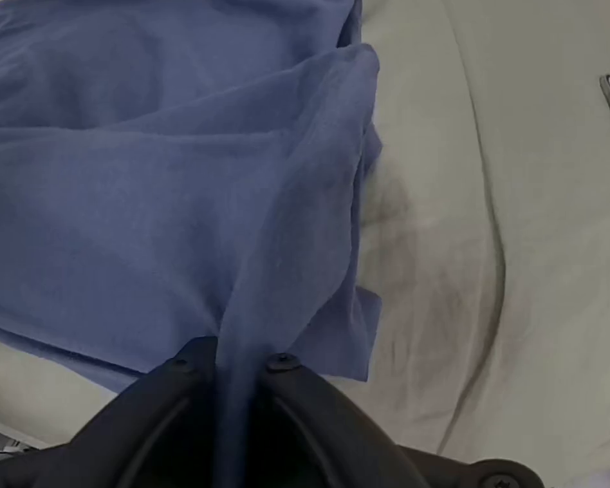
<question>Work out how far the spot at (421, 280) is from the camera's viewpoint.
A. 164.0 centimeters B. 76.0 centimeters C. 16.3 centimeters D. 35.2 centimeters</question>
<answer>C.</answer>
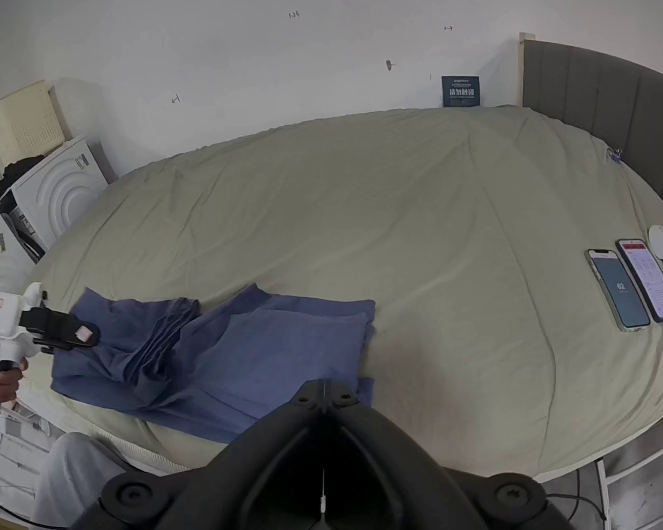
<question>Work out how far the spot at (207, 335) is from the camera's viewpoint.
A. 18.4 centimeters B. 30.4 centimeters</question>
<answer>B.</answer>
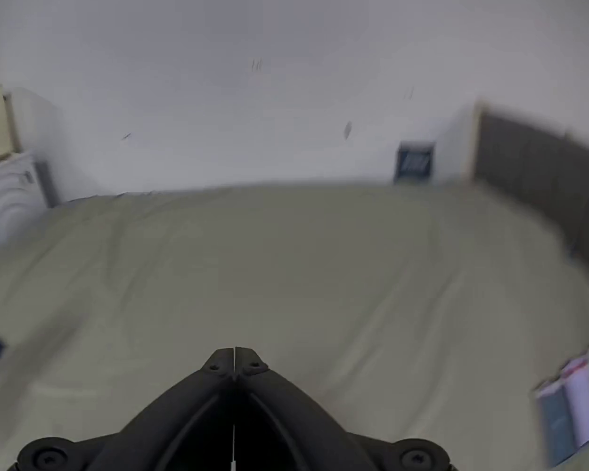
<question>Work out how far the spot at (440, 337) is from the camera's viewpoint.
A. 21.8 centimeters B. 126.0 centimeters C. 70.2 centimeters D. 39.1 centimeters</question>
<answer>D.</answer>
